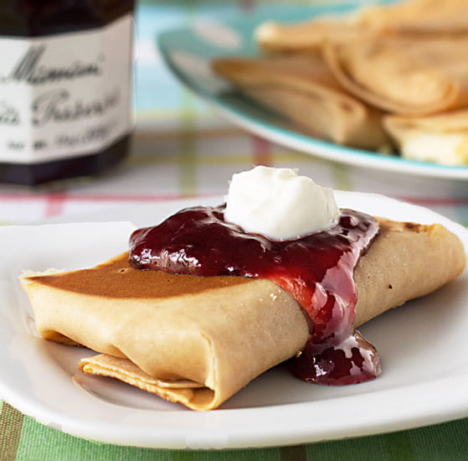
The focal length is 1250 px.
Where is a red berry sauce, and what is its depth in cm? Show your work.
Position in the image: (284, 267)
Endpoints: (140, 229), (378, 354)
Apparent span = sqrt((378 - 140)**2 + (354 - 229)**2) = 269 px
Actual span ~ 8.0 cm
Depth = focal length * actual span / apparent span = 1250 * 8.0 / 269 = 37.2 cm
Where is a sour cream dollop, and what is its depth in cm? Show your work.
Position in the image: (279, 204)
Endpoints: (226, 196), (337, 212)
Apparent span = sqrt((337 - 226)**2 + (212 - 196)**2) = 112 px
Actual span ~ 3.5 cm
Depth = focal length * actual span / apparent span = 1250 * 3.5 / 112 = 39.1 cm
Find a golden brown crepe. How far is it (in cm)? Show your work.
Position in the image: (219, 313)
Endpoints: (45, 337), (460, 270)
Apparent span = sqrt((460 - 45)**2 + (337 - 270)**2) = 420 px
Actual span ~ 12.1 cm
Depth = focal length * actual span / apparent span = 1250 * 12.1 / 420 = 36.0 cm
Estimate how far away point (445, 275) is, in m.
0.41
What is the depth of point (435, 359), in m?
0.37
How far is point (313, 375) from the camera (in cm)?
36.2
